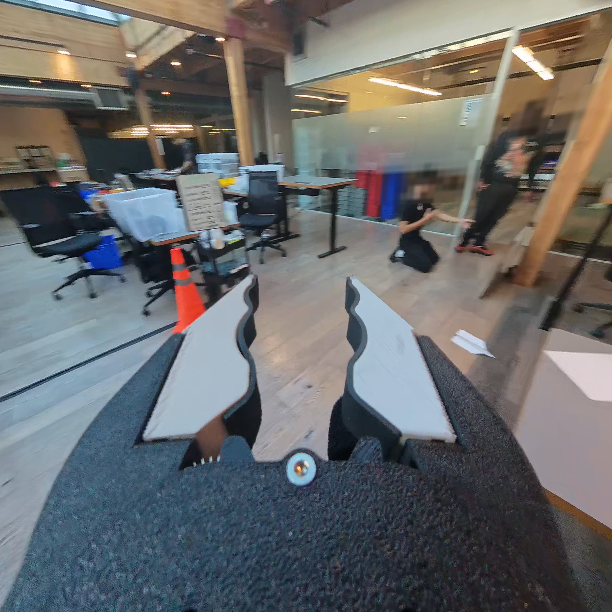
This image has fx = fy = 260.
Operator: Camera-to-sign at 202,207 range? Reply in plain English.
Robot: The camera is 161 cm from the sign at 202,207.
Operator: I'd like the distance from the camera to the wooden floor at 298,331. Reply in plain English.
Robot: Depth: 220 cm.
Operator: What's the camera depth reading for the wooden post at 569,172? Reply in plain English.
Robot: It's about 217 cm away.
Operator: Which is closer to where the photo was taken from, the orange cone at 184,284 or the grey table at 546,447? Reply in plain English.
Robot: the grey table
Operator: From the camera, how far is the spot at pixel 433,134? Reply in plain English.
Robot: About 389 cm from the camera.
Operator: Depth estimate for the spot at pixel 6,241, please. Reply in plain English.
Robot: About 487 cm.
Operator: How far is the wooden post at 569,172 to the wooden floor at 298,331? Reply in plain English.
Robot: 266 cm or so.
Operator: Which one is less deep in the scene, the spot at pixel 468,248 or the spot at pixel 235,78? Reply in plain English.
Robot: I'd say the spot at pixel 468,248.
